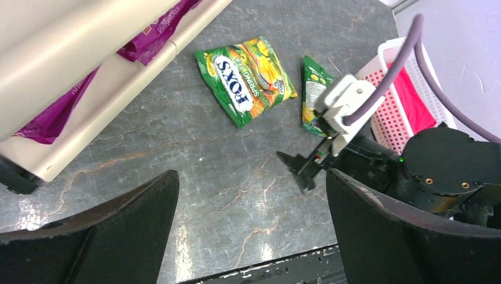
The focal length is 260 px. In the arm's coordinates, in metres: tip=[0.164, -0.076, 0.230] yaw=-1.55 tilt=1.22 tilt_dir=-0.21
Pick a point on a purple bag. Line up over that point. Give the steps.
Purple bag: at (42, 130)
Going straight down, the gripper lands at: (159, 197)
Offset right in the image: about -0.123 m
Offset up in the image: about 0.052 m
Image right, in the arm's axes = (cos(yaw), sin(yaw)) = (cos(-1.55), sin(-1.55)) = (0.021, -1.000)
Image up, in the arm's axes = (-sin(yaw), cos(yaw)) = (1.000, 0.021)
Move = offset right * image right + offset up * image up = -0.123 * (0.021, -1.000) + 0.052 * (1.000, 0.021) = (0.049, 0.124) m
New position = tip + move = (0.164, -0.076) + (0.049, 0.124) = (0.213, 0.048) m
Length of the move = sqrt(0.049^2 + 0.124^2) = 0.133 m
Lined up before moving (within 0.02 m)? 0.133 >= 0.02, so no
